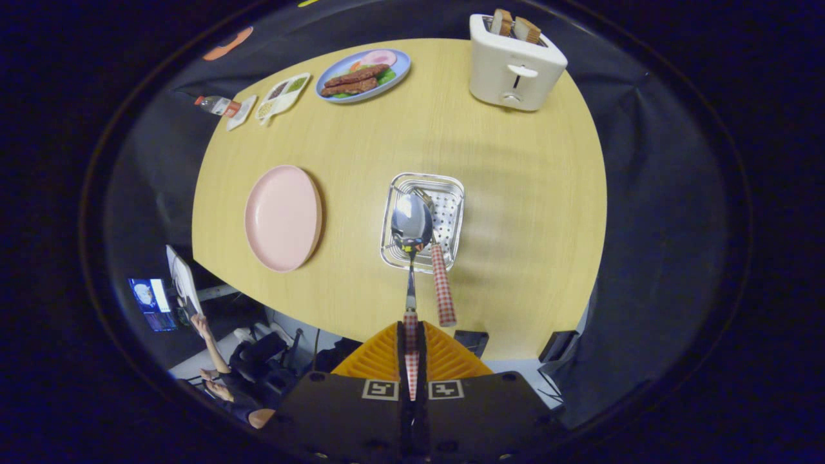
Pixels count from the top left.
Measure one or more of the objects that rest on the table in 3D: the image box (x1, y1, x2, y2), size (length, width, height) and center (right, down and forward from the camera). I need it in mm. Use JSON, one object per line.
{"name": "pink plate", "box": [245, 165, 322, 273], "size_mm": [221, 217, 21], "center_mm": [-263, -32, 342]}

